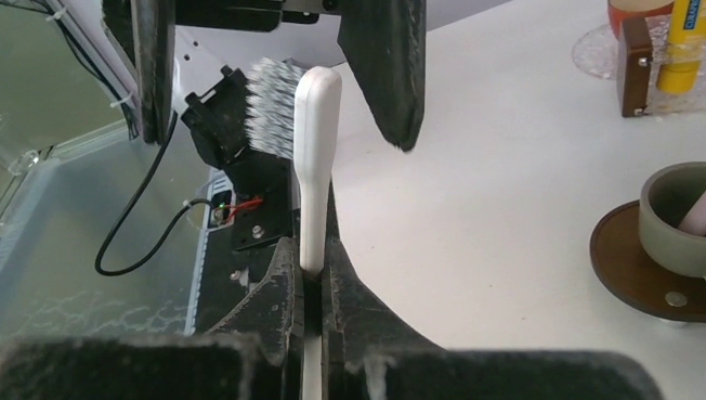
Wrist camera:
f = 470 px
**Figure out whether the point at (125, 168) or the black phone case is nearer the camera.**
This photo doesn't show any black phone case.

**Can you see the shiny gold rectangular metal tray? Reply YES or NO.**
NO

**Locate the dark brown oval tray with one point.**
(620, 259)

**Say whether the olive mug is located less than 69 centimeters from the camera that shot this. Reply YES or NO.**
YES

